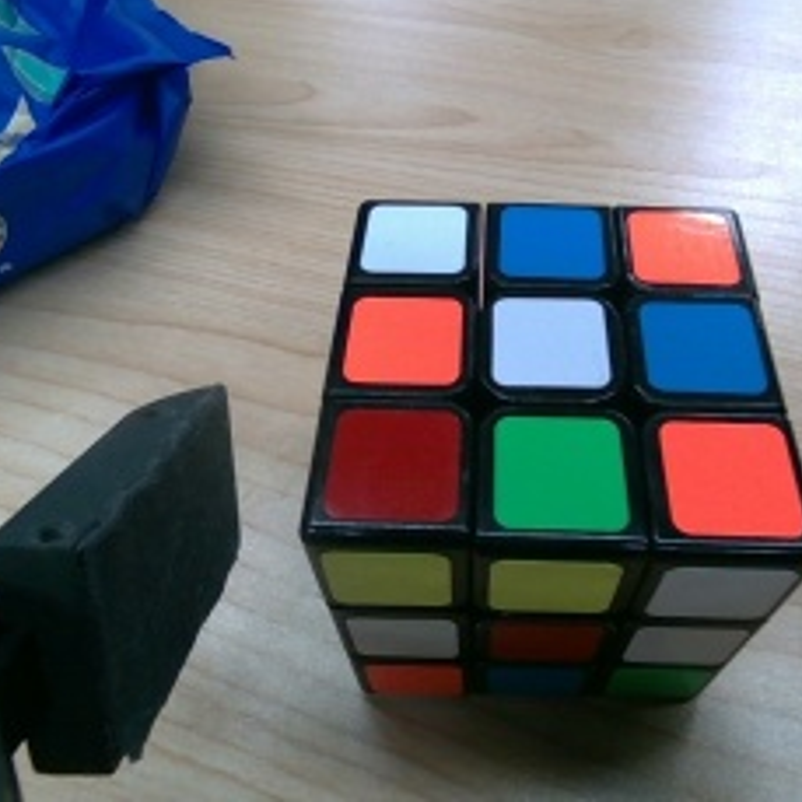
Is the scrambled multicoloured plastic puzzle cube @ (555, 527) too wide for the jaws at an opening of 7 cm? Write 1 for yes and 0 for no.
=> 0
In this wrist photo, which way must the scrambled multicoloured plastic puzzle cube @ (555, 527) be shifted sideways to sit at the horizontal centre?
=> left
